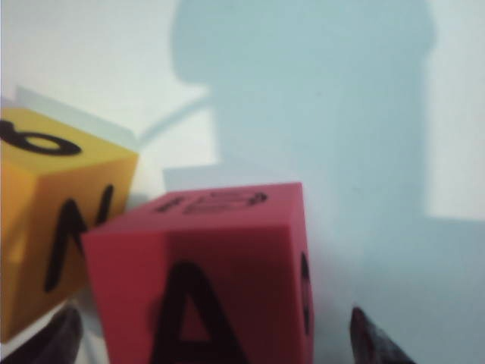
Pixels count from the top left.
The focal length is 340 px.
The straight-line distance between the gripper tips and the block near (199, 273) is 22 millimeters.
